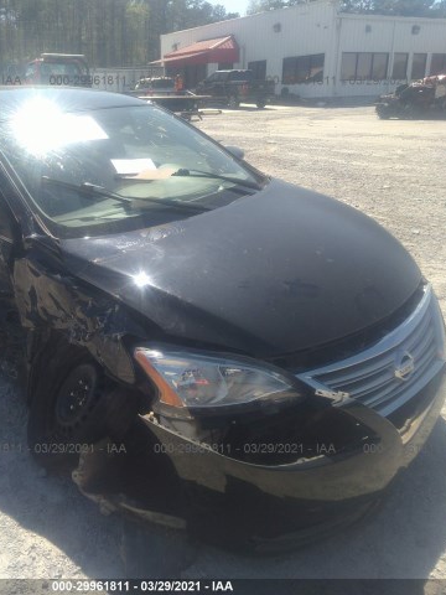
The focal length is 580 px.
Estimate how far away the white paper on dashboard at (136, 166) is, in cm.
321.3
